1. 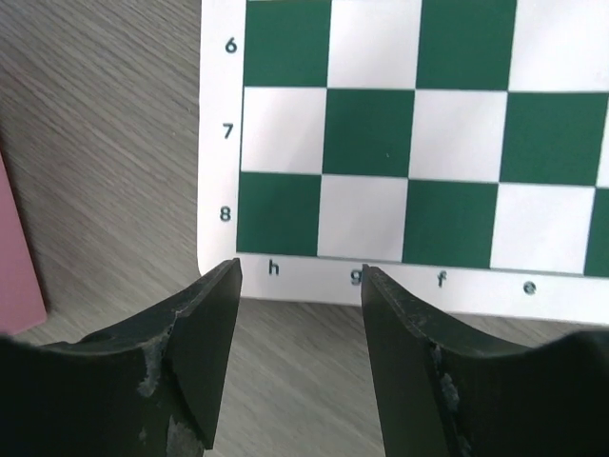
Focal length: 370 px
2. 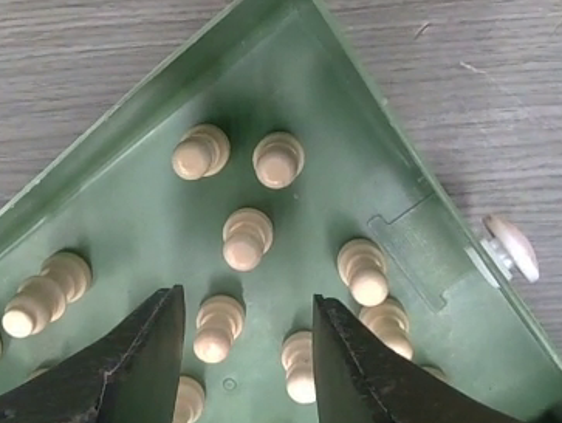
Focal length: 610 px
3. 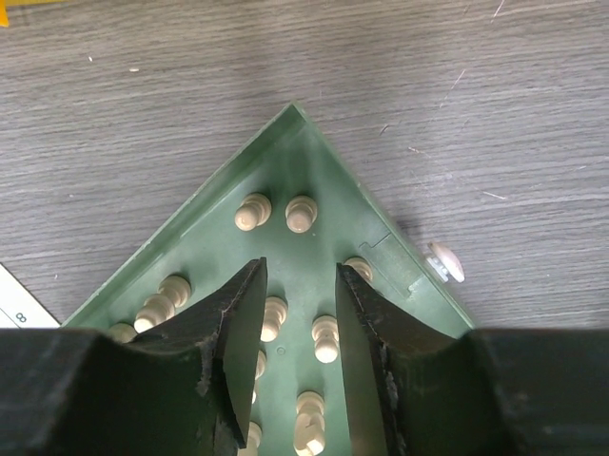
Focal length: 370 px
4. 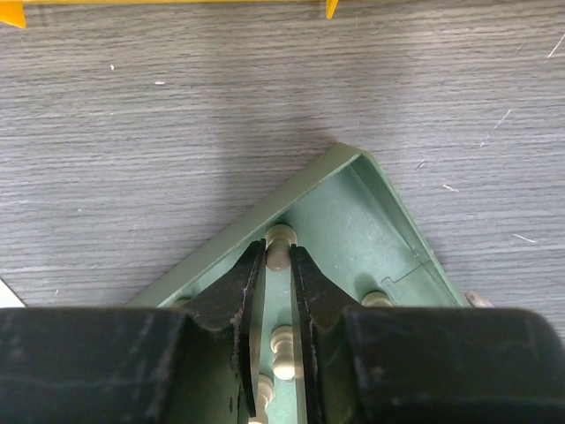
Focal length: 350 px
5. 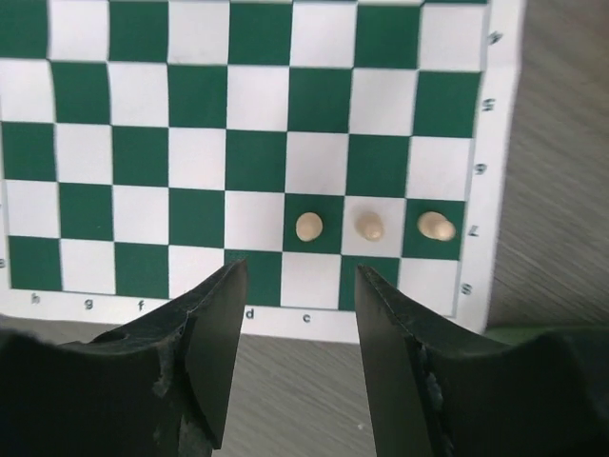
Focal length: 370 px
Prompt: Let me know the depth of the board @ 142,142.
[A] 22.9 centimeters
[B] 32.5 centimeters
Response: A

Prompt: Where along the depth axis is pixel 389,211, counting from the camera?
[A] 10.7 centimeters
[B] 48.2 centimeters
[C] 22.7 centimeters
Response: C

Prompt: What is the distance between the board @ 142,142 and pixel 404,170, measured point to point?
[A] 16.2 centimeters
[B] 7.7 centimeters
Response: A

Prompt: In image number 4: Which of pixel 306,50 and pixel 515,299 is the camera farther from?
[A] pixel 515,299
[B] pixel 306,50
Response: A

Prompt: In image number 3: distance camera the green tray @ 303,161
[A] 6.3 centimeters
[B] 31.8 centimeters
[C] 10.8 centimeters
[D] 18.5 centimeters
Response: D

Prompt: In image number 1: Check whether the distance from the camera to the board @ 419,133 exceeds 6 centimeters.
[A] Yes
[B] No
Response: A

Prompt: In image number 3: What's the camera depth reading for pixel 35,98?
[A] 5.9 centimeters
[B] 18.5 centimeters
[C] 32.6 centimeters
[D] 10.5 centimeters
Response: B

